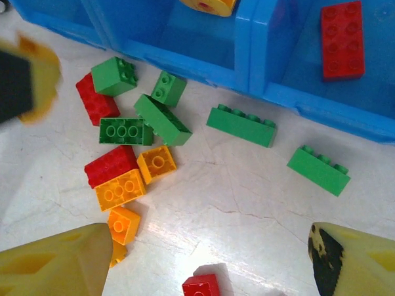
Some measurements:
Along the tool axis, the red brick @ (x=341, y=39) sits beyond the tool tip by 6.7 in.
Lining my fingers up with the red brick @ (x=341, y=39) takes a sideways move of 4.6 in right.
